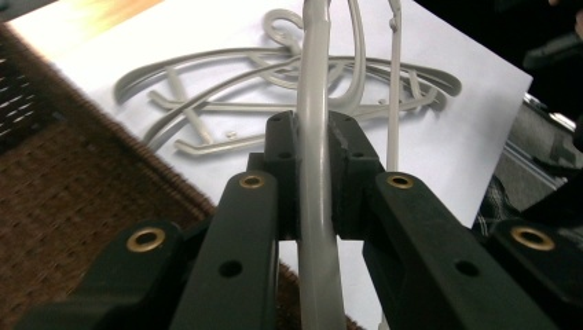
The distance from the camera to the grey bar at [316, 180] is 9.6cm.
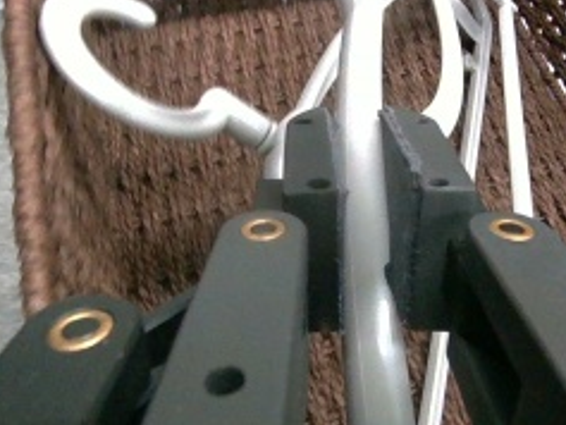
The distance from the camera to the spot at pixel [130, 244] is 22.9cm.
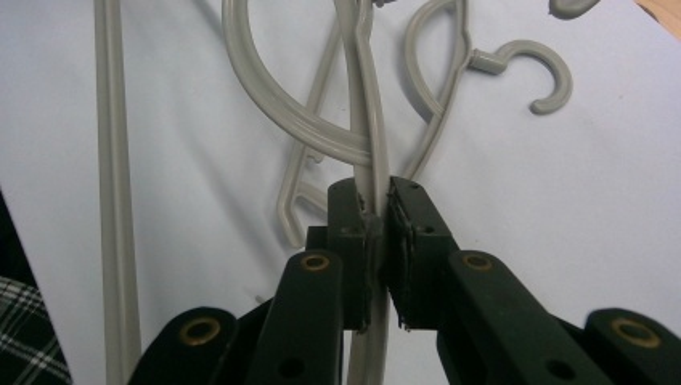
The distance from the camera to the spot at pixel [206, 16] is 26.8cm.
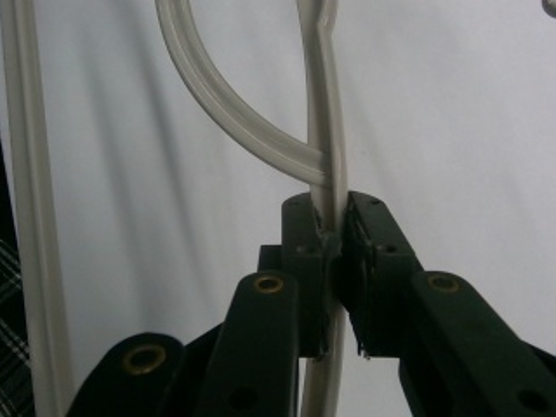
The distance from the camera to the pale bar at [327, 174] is 8.8cm.
